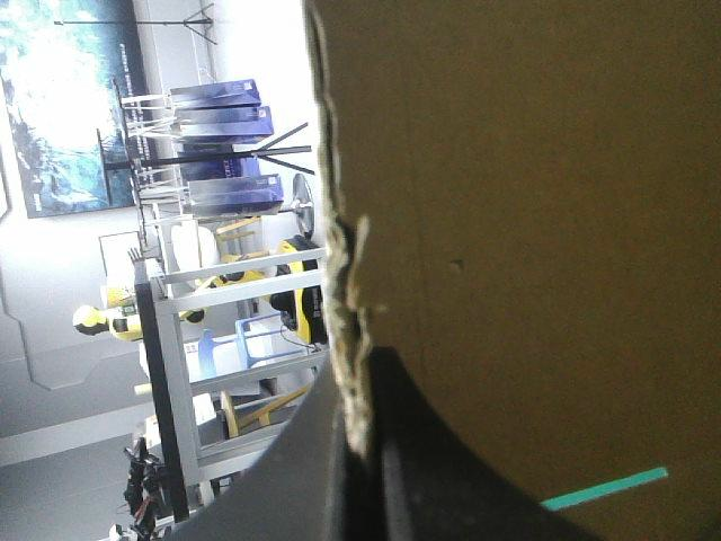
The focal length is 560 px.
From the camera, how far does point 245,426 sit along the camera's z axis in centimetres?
373.3

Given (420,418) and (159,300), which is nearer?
(420,418)

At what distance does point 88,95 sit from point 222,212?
3560 millimetres

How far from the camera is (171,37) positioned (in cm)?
530.5

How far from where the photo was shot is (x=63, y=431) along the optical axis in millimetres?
4755

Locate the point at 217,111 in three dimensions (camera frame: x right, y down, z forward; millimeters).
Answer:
(-567, -543, 2296)

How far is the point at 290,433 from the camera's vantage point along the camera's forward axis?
8.4cm

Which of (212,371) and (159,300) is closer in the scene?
(159,300)

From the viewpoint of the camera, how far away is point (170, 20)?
5328 millimetres

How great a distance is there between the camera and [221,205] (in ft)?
7.881

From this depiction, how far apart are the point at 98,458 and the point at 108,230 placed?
1.936 m

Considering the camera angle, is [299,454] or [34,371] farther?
[34,371]

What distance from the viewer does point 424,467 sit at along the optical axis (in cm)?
7.3

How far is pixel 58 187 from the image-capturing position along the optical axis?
5059 mm

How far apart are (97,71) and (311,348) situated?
332.3 centimetres

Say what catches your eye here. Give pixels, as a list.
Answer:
- box [530, 225]

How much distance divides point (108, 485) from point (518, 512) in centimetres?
495.1

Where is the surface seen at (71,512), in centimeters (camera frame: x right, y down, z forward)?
(-204.1, 193.6, 403.8)
